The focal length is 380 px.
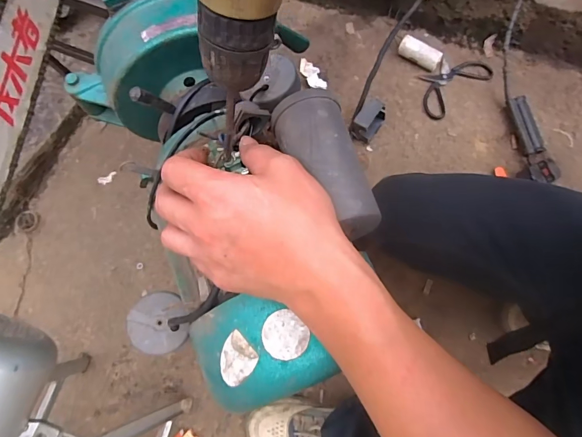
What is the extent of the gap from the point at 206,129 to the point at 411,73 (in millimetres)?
736

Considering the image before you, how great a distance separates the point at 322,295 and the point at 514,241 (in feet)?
1.317

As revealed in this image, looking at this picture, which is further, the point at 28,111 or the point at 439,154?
the point at 439,154

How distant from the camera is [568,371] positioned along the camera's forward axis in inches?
16.28

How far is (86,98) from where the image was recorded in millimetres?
412

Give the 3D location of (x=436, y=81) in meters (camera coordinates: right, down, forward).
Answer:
(0.343, -0.323, 0.898)

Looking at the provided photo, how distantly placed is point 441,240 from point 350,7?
72.3cm

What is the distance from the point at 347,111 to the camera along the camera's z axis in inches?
35.09

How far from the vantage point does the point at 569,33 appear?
851mm

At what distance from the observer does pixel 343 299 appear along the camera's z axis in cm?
21.9

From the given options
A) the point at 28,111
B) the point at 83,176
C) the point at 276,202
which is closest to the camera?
the point at 276,202

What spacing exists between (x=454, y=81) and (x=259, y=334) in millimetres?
849

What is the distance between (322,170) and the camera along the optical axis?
26.4cm

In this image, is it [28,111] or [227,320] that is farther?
[28,111]

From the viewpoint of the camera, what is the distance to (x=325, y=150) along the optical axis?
26.8cm

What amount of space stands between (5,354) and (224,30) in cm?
31.7

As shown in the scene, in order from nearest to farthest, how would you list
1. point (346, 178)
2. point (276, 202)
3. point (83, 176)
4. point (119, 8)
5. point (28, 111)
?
point (276, 202)
point (346, 178)
point (119, 8)
point (28, 111)
point (83, 176)

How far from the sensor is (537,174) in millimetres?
788

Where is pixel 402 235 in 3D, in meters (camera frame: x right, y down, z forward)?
(0.167, 0.025, 0.575)

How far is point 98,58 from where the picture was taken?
1.284 feet

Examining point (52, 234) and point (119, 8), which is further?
point (52, 234)

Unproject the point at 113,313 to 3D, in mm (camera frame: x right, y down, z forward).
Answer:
(-364, 196, 783)

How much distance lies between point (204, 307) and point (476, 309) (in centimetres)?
67.2
